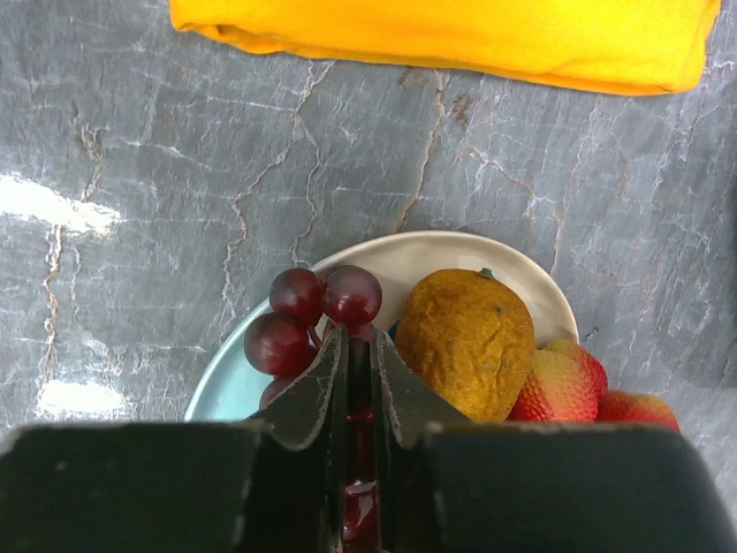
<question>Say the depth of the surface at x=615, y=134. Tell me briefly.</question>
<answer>The distance from the camera to the surface at x=615, y=134 is 217 mm.</answer>
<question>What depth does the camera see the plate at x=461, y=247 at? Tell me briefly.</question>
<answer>Along the camera's viewing axis, the plate at x=461, y=247 is 195 mm out.</answer>
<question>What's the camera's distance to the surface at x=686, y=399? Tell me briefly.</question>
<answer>The surface at x=686, y=399 is at a depth of 329 mm.</answer>
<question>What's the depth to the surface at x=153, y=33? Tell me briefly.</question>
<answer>The surface at x=153, y=33 has a depth from the camera of 139 mm.</answer>
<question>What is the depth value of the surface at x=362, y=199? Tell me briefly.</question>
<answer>The distance from the camera to the surface at x=362, y=199 is 183 mm.</answer>
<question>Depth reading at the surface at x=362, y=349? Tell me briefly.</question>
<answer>The surface at x=362, y=349 sits 132 mm from the camera.</answer>
